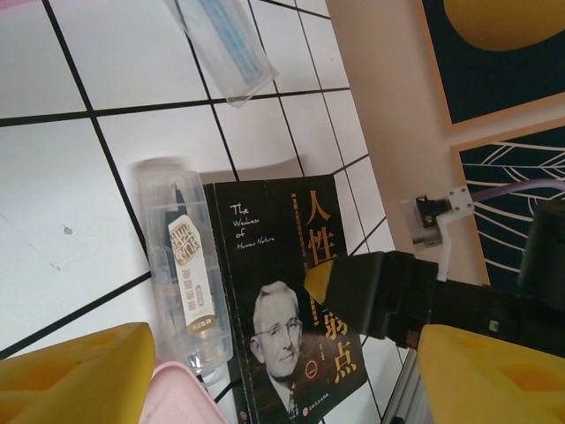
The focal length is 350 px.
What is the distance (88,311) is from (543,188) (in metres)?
0.56

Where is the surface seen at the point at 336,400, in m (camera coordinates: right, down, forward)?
(0.051, 0.170, 0.316)

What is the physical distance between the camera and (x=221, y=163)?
0.909 feet

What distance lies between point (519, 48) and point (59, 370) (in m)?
0.57

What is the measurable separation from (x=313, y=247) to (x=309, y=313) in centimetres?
5.7

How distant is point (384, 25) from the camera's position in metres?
0.52

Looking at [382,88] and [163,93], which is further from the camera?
[382,88]

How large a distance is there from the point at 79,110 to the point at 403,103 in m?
0.47

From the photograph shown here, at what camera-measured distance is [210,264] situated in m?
0.24

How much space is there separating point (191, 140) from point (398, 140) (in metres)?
0.39

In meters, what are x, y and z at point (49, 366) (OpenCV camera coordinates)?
(-0.048, 0.031, 0.071)

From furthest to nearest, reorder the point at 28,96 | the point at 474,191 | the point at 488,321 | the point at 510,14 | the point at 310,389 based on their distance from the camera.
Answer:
the point at 474,191
the point at 510,14
the point at 310,389
the point at 488,321
the point at 28,96

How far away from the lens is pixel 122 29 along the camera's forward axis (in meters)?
0.23

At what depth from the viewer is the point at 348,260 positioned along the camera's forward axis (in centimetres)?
25.6

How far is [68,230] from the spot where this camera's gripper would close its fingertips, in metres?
0.14

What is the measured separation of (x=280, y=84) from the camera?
364 millimetres

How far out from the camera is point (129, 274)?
0.668 feet

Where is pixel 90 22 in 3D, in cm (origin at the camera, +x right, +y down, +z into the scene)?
(-11.5, -11.6, 20.9)

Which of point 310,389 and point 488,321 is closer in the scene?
point 488,321

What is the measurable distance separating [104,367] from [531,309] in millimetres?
233

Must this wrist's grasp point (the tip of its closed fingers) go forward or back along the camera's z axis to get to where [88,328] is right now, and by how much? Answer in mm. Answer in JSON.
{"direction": "forward", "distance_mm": 87}

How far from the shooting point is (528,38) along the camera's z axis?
439 mm

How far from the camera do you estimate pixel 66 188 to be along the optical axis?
0.18m

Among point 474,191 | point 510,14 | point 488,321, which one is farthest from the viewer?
point 474,191

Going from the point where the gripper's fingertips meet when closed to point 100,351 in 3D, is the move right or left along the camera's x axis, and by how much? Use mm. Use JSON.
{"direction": "left", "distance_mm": 40}

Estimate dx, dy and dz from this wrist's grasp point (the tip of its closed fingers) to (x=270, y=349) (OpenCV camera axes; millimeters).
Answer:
(-9, 68, 170)

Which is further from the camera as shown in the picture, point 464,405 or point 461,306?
point 461,306
